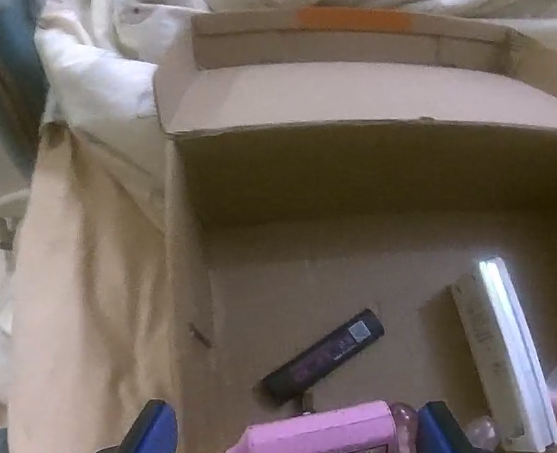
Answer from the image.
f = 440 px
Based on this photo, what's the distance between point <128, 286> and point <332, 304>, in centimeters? roughly 15.3 centimeters
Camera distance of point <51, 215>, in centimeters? roughly 36.9 centimeters
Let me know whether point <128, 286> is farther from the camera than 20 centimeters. yes
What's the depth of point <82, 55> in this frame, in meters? roughly 0.293 meters
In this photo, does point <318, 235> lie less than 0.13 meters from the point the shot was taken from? no
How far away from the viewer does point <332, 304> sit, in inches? roughly 10.8 inches
